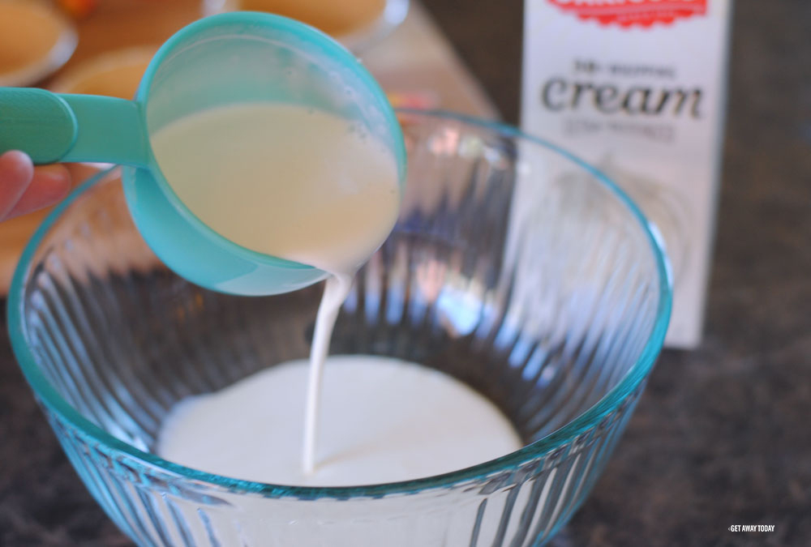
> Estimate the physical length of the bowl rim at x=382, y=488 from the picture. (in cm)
Roughly 21 cm
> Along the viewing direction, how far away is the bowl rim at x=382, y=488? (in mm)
Roughly 391 mm
